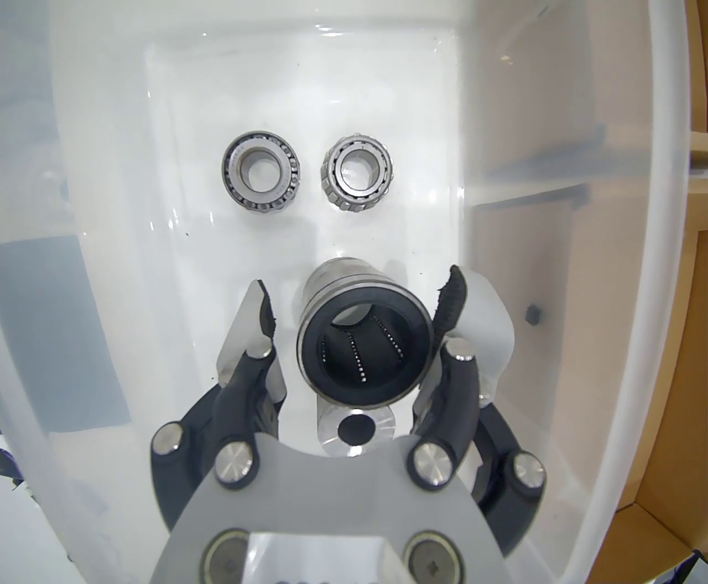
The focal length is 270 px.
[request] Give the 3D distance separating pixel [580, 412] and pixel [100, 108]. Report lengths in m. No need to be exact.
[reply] 0.26 meters
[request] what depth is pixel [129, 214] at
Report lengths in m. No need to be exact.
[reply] 0.14 meters
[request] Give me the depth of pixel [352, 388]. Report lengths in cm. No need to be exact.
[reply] 10 centimeters
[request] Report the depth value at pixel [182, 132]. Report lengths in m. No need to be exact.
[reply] 0.14 meters
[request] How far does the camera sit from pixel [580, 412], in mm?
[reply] 97 millimeters
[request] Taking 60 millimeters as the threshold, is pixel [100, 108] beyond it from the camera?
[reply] Yes
